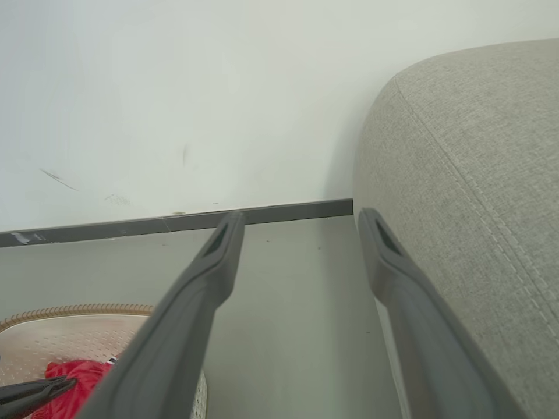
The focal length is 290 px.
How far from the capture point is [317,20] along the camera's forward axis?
13.50 inches

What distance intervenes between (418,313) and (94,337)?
45.8 centimetres

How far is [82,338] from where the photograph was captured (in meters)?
0.39

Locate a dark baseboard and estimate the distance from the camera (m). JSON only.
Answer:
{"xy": [88, 234], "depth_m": 0.645}

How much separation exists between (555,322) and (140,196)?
602 millimetres

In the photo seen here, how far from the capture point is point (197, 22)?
34.8 cm

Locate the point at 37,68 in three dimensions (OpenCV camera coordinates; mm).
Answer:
(-334, -194, 389)

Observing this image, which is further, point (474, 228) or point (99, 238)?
point (99, 238)

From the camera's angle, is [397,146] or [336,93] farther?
[336,93]

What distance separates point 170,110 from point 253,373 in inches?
16.10

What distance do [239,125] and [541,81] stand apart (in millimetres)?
360

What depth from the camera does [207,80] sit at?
400 millimetres

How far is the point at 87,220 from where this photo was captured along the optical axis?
61.8 centimetres

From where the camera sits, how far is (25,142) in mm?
476

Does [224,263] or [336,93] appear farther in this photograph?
[336,93]

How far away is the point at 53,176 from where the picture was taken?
53.1 cm

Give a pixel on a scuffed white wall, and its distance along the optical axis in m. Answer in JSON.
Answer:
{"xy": [146, 88], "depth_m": 0.409}

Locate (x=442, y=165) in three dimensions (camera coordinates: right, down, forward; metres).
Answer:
(0.115, -0.031, 0.200)

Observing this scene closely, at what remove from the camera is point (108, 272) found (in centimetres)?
58.5
